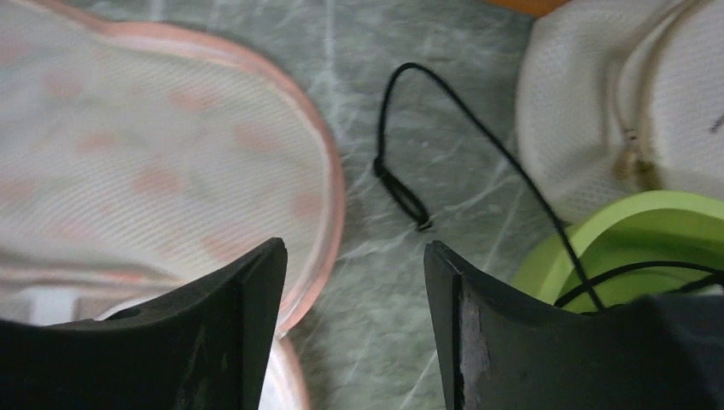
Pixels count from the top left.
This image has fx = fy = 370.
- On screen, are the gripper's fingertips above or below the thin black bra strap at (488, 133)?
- Below
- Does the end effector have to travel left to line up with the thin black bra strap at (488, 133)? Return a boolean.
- False
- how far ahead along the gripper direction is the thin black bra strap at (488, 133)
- About 11.0 centimetres
